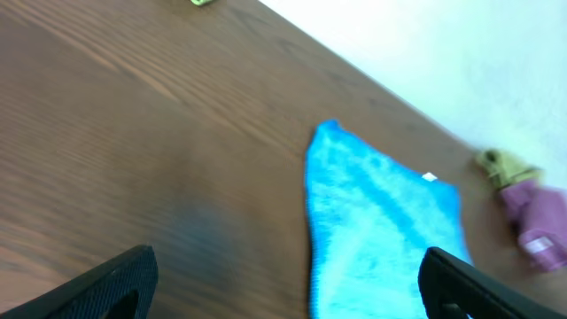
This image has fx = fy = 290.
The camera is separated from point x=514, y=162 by 70.3 cm.
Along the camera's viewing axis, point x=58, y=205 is 18.4 cm out.
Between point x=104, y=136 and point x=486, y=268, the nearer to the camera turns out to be point x=104, y=136.
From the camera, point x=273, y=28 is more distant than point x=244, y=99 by 15.3 cm.
